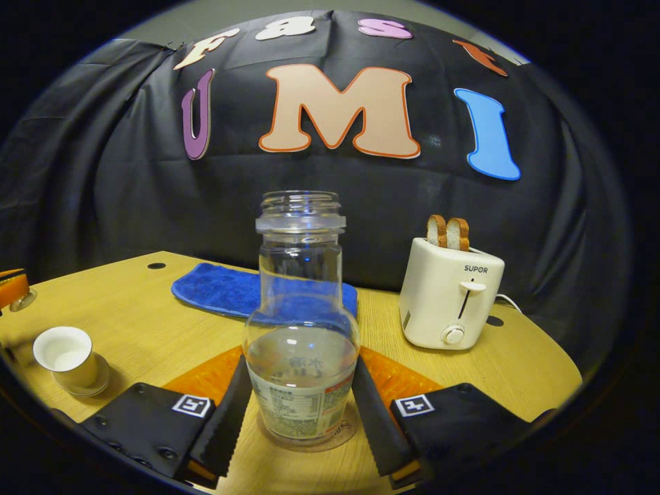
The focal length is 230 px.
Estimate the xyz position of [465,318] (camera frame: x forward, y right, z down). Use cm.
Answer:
(21.5, 16.6, 9.4)

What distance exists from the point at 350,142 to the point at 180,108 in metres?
0.533

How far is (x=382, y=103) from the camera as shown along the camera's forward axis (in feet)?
1.119

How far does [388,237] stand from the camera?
413 mm

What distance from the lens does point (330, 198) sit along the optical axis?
92 millimetres

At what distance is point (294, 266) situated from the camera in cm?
8.8

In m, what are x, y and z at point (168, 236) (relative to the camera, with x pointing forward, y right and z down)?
(0.528, -0.479, -0.041)

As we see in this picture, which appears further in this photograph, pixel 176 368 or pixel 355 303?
pixel 355 303

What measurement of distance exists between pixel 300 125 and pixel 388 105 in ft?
0.609

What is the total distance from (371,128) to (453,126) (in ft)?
0.588

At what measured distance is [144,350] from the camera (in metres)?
0.152

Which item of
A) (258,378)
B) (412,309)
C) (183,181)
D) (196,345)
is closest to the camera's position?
(258,378)

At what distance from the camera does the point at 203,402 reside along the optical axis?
5.6 centimetres

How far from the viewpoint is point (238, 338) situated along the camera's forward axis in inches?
9.03

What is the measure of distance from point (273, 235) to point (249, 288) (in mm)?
278

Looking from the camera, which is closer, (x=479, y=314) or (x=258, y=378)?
(x=258, y=378)

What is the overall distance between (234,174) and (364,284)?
1.304 ft

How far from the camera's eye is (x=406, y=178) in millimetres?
377

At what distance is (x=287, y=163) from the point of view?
407 millimetres

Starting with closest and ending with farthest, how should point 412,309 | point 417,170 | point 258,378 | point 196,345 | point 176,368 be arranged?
point 258,378 < point 176,368 < point 196,345 < point 412,309 < point 417,170

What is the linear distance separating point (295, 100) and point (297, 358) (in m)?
0.500

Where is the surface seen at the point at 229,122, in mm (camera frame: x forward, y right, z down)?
(401, -227, -344)

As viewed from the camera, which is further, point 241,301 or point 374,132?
point 374,132
